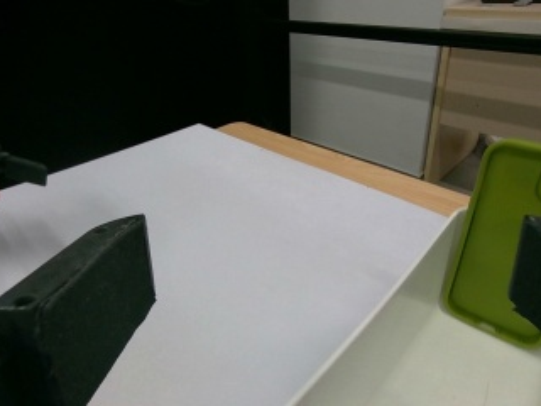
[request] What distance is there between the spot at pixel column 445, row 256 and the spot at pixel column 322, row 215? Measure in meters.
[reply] 0.186
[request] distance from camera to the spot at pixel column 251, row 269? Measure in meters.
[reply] 0.374
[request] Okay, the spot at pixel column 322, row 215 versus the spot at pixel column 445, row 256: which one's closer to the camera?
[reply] spot at pixel column 445, row 256
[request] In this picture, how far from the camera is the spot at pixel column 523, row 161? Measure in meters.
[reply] 0.231
